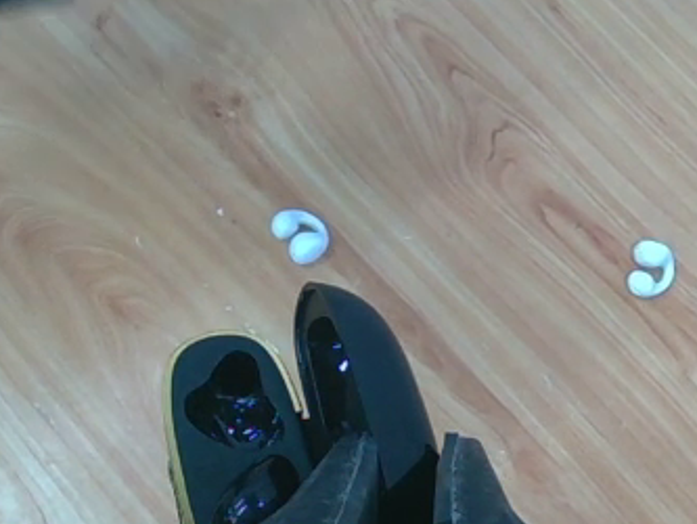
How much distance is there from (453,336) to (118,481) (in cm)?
16.3

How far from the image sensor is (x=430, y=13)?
477 millimetres

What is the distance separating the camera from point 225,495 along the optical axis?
5.77 inches

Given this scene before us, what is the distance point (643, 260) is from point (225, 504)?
1.070 feet

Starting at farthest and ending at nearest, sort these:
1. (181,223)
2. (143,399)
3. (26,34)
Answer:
(26,34)
(181,223)
(143,399)

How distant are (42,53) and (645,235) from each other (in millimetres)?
308

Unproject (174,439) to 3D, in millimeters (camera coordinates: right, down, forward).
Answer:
(-29, 30, 153)

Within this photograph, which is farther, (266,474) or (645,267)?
(645,267)

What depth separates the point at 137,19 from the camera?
1.542 ft

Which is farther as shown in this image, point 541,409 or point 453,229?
point 453,229

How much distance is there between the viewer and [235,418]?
15.4 cm

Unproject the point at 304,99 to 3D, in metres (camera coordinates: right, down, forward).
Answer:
(-0.020, -0.079, 0.458)

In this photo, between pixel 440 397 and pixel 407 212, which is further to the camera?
pixel 407 212

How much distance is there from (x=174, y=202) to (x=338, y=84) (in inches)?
3.95

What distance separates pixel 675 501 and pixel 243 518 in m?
0.309

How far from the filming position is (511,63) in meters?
0.469

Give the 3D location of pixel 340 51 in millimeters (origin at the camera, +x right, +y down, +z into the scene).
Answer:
(-3, -105, 468)

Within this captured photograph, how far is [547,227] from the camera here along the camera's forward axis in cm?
43.9

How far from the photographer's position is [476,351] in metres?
0.417

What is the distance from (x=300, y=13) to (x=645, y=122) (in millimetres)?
185

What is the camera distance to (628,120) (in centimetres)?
46.0

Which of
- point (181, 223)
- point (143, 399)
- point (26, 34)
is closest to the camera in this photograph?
point (143, 399)

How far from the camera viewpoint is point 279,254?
0.430 m
